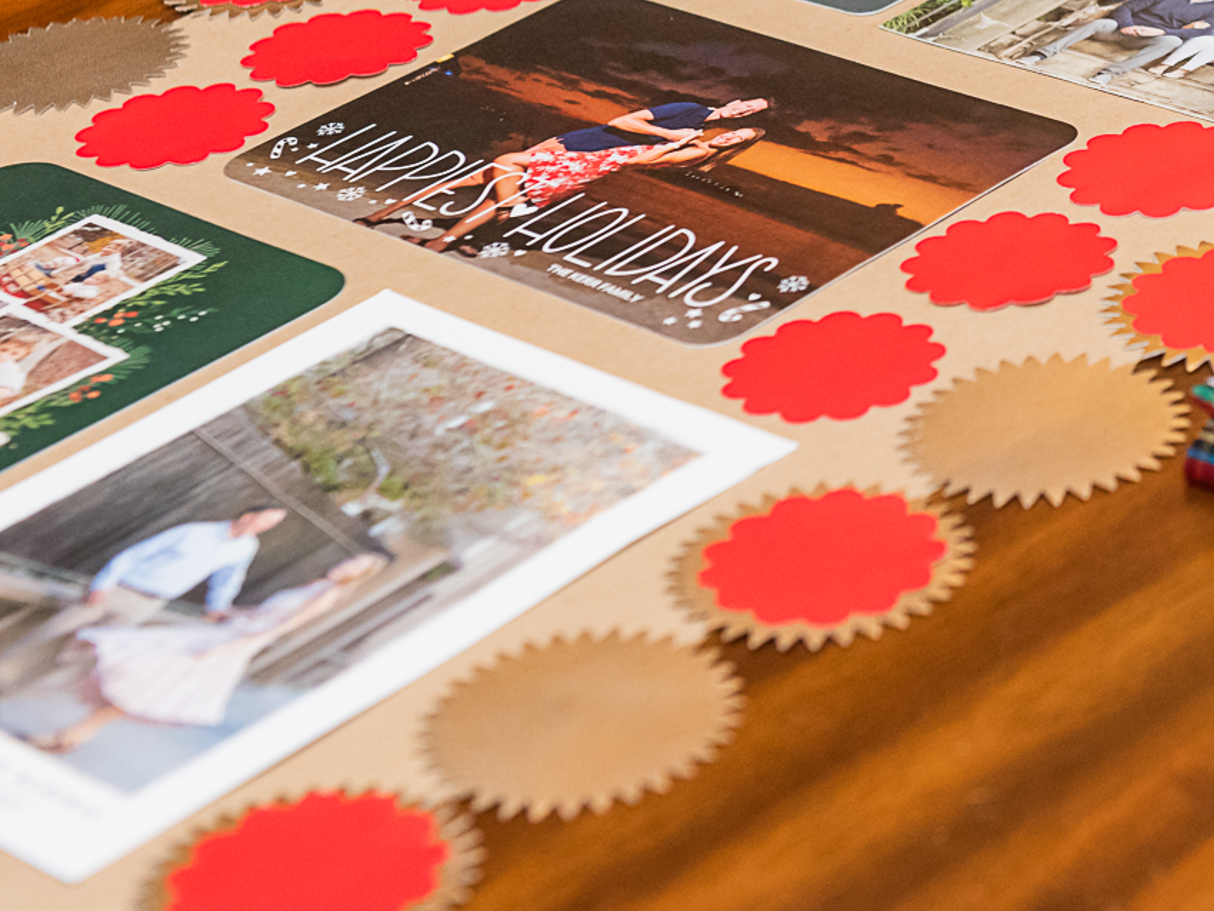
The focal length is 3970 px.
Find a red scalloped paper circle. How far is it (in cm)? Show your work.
Position in the image: (824, 557)
Endpoints: (700, 579), (944, 540)
Size in the image = √((944 - 700)² + (579 - 540)²) = 247 px
True size ≈ 5.1 cm
Distance from the camera = focal length × true size / size in the image = 3970 × 5.1 / 247 = 82.0 cm
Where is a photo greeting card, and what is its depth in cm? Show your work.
Position in the image: (651, 159)
Endpoints: (236, 159), (1067, 143)
Size in the image = √((1067 - 236)² + (159 - 143)²) = 831 px
True size ≈ 19.9 cm
Distance from the camera = focal length × true size / size in the image = 3970 × 19.9 / 831 = 95.1 cm
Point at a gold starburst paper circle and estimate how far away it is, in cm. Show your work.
Position in the image: (583, 724)
Endpoints: (423, 753), (741, 693)
Size in the image = √((741 - 423)² + (753 - 693)²) = 324 px
True size ≈ 6.4 cm
Distance from the camera = focal length × true size / size in the image = 3970 × 6.4 / 324 = 78.4 cm
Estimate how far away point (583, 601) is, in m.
0.81
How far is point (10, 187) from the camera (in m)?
0.96
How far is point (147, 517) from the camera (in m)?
0.83
